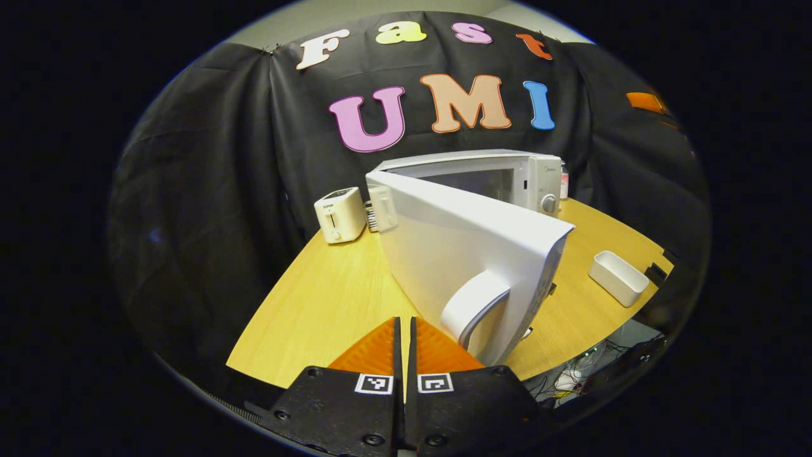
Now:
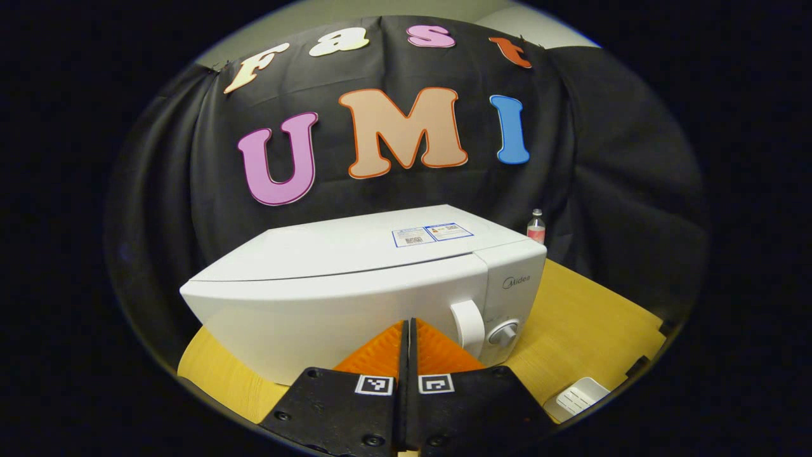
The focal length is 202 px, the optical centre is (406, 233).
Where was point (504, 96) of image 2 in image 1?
[533, 82]
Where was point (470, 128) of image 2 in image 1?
[510, 103]
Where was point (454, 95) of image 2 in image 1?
[499, 81]
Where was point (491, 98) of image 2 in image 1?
[524, 83]
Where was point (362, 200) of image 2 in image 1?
[440, 148]
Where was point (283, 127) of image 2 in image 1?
[374, 95]
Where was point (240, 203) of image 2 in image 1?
[329, 152]
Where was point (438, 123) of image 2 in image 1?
[489, 99]
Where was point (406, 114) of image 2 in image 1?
[468, 92]
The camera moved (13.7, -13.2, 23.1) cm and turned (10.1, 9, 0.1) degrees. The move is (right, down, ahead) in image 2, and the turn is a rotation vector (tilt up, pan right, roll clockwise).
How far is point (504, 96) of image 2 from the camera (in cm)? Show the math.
Same point in image 1: (533, 82)
Lens distortion: too large to triangulate
Depth ≈ 48.0 cm
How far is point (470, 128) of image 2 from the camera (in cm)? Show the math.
Same point in image 1: (510, 103)
Lens distortion: too large to triangulate
Depth ≈ 50.9 cm
